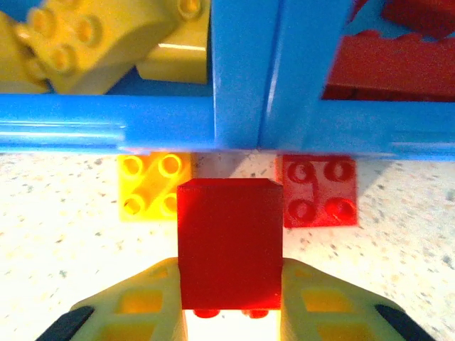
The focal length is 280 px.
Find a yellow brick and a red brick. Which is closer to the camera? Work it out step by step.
Yellow brick: at (153, 185), depth ≈ 11.7 cm
Red brick: at (229, 234), depth ≈ 8.7 cm
Comparison: 8.7 < 11.7
Closer to the camera: red brick
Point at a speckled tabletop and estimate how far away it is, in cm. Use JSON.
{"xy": [64, 234], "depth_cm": 13.7}
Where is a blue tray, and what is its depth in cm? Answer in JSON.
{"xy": [106, 121], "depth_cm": 8.0}
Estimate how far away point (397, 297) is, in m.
0.136
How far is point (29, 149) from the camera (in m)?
0.103
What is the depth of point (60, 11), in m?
0.101
